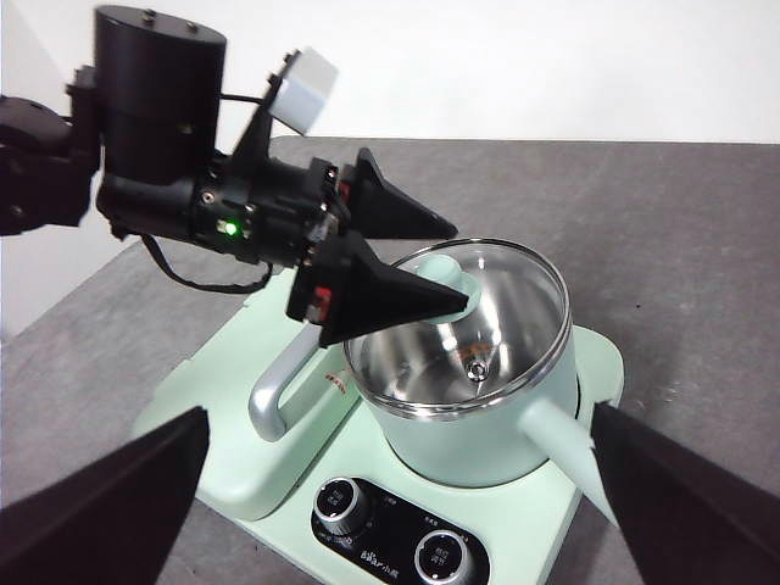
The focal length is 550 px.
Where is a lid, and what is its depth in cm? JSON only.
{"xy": [521, 311], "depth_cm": 38.1}
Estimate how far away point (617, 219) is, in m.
0.615
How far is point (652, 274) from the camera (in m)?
0.542
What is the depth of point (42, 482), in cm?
57.4
